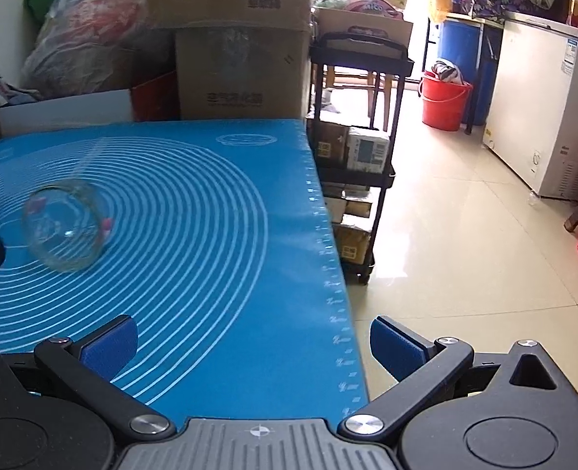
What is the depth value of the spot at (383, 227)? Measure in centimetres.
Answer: 122.8 cm
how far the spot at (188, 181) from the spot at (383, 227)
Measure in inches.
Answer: 35.7 in
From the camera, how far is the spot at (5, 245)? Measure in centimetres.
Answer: 32.0 cm
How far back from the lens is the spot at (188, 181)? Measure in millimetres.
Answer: 444 mm
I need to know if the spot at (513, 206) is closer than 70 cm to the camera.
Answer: no
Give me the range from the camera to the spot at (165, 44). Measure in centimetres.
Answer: 68.5 cm
